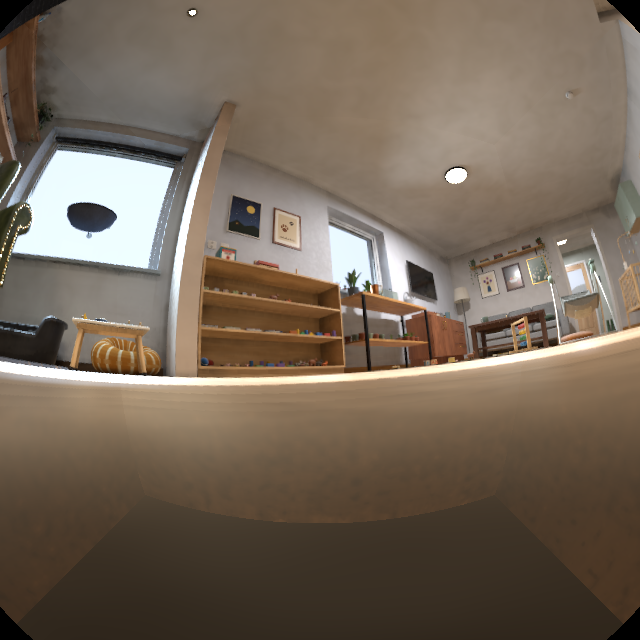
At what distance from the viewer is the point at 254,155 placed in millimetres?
2505

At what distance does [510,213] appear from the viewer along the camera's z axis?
3496mm

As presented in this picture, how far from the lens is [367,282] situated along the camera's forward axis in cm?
297.0

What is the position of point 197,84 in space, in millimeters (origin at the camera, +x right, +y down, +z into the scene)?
(-1096, -2106, 1443)

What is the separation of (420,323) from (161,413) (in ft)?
11.932

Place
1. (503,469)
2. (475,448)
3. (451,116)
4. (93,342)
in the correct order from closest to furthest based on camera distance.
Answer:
(503,469) < (475,448) < (93,342) < (451,116)

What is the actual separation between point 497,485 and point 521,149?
12.822ft

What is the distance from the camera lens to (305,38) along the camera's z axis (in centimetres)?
116.5

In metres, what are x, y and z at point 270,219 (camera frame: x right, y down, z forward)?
(-0.524, -1.065, 2.571)

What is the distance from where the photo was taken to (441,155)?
2.494 m

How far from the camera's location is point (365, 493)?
0.087 metres

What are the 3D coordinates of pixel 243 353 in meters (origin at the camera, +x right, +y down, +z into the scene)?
(-0.639, 0.280, 2.088)

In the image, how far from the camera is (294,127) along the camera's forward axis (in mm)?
2164

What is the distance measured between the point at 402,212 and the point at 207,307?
3320 millimetres

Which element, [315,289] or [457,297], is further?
[457,297]

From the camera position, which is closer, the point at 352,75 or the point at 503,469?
the point at 503,469

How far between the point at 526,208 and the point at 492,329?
98.53 inches

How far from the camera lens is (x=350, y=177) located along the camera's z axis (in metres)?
3.003

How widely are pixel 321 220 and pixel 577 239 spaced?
6.442 meters

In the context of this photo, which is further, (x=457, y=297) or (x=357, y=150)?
(x=457, y=297)

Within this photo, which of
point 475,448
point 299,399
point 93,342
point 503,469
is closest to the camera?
point 503,469

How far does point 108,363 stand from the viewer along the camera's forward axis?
3.661 ft

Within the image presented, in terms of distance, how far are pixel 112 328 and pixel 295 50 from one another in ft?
7.888
